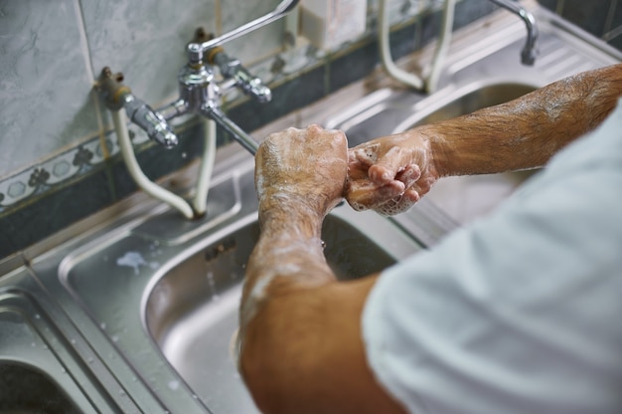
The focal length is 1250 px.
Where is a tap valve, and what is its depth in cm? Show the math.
Pixel: (134, 107)
Endpoints: (99, 77), (176, 144)
Size in pixels = √((176 - 99)² + (144 - 77)²) = 102 px
Physical size ≈ 12.1 cm
Distance = focal length × physical size / size in pixels = 1250 × 12.1 / 102 = 148.3 cm
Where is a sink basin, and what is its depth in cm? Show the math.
Pixel: (217, 297)
Endpoints: (161, 348), (389, 229)
Size in pixels = √((389 - 161)² + (348 - 229)²) = 257 px
Physical size ≈ 33.2 cm
Distance = focal length × physical size / size in pixels = 1250 × 33.2 / 257 = 161.5 cm
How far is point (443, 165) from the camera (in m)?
1.420
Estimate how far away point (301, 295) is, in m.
1.097
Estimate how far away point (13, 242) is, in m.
1.539
